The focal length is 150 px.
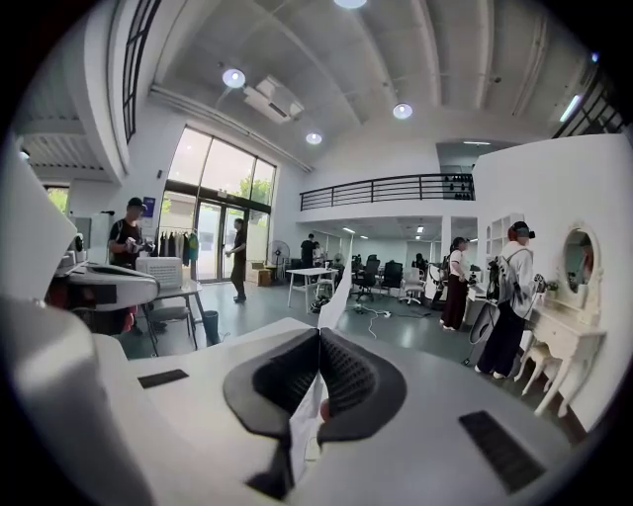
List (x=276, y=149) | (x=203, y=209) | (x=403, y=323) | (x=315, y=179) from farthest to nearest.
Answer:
1. (x=315, y=179)
2. (x=276, y=149)
3. (x=203, y=209)
4. (x=403, y=323)

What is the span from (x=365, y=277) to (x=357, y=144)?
5.271 meters

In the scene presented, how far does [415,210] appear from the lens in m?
4.030

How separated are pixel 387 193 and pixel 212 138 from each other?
623.9 cm

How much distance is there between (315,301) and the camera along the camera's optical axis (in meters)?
3.130

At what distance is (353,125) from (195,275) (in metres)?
7.988

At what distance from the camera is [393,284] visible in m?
4.116

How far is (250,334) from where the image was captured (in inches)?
26.44

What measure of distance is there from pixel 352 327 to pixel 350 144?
260.16 inches

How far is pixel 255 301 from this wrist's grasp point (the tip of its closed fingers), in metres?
3.719

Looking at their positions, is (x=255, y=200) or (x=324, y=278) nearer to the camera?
(x=324, y=278)

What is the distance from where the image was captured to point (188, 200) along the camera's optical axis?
3.418 metres

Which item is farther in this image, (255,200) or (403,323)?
(255,200)

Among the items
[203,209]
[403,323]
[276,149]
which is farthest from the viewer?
[276,149]

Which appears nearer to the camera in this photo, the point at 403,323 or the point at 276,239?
the point at 403,323

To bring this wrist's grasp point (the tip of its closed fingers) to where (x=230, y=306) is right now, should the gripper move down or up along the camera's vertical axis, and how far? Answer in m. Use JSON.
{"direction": "down", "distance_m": 1.030}

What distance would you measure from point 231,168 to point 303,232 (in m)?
4.007

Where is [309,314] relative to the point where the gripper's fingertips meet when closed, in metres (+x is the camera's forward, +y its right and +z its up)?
(2.746, -0.241, -1.104)

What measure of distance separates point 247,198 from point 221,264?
8.476 feet

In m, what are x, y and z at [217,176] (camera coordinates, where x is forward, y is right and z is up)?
(4.024, -3.451, 2.649)

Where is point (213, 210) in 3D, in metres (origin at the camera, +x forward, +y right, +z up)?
(4.178, -3.548, 1.490)

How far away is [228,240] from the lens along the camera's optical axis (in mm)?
4730

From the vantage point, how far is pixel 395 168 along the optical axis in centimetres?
452.2

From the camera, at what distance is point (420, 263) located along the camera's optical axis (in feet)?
13.753

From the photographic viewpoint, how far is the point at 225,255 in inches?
182.90

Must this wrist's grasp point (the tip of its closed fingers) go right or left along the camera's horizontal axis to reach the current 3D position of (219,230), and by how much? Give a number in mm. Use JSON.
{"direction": "left", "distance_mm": 3409}

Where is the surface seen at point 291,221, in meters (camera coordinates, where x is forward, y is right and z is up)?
(6.415, -1.330, 1.519)
